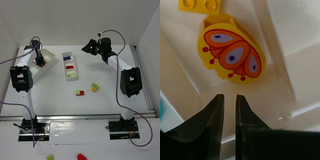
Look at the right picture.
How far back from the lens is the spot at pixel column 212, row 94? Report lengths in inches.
7.8 in.

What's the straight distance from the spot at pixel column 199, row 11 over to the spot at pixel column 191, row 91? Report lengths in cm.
8.0 cm.

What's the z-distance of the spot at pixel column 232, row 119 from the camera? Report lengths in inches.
6.4 in.

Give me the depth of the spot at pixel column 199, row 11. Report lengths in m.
0.151 m.

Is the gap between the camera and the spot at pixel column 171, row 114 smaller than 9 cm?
No.

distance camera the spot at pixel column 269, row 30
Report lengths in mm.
167 mm.

